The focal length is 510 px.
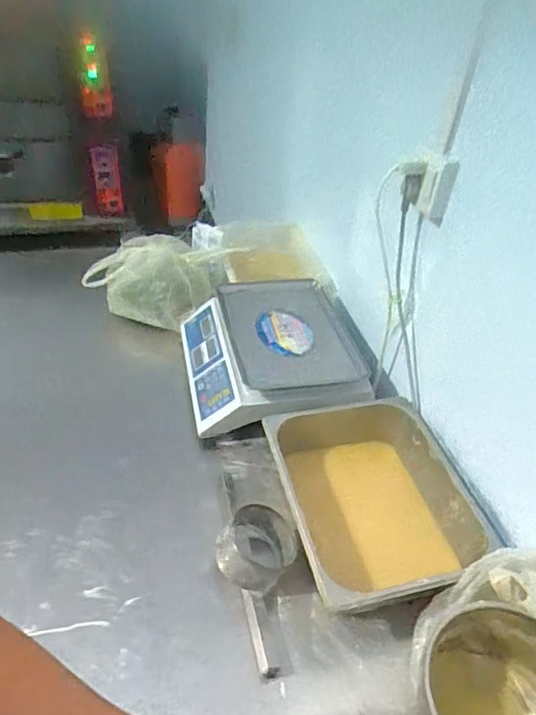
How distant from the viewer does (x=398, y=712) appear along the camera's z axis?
62.3cm

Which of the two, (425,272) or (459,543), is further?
(425,272)

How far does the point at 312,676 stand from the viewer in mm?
656

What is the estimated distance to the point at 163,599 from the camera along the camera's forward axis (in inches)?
28.19

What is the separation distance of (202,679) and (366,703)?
0.675 ft

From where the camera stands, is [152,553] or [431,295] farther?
[431,295]

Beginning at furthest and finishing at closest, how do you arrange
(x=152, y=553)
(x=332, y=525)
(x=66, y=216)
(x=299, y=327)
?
1. (x=66, y=216)
2. (x=299, y=327)
3. (x=332, y=525)
4. (x=152, y=553)

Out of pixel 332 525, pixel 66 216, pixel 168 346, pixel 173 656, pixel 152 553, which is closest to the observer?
pixel 173 656

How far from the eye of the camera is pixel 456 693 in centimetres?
66.0

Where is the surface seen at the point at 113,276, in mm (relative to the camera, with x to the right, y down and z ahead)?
(-355, -185, 1180)

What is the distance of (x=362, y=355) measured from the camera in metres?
0.992

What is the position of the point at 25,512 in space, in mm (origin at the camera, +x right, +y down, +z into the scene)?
(-380, 243, 806)

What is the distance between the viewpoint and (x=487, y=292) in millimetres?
832

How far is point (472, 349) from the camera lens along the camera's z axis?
2.876 feet

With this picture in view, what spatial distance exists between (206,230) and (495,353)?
0.700 meters

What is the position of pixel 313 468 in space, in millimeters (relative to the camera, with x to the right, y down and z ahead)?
(80, 194, 896)

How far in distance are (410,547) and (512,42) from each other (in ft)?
2.372

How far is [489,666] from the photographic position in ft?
2.158

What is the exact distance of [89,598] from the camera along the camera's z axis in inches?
27.65

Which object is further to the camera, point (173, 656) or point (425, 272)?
point (425, 272)

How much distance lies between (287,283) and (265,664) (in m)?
0.740

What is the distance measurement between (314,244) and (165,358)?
448mm

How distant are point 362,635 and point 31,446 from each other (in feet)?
2.060
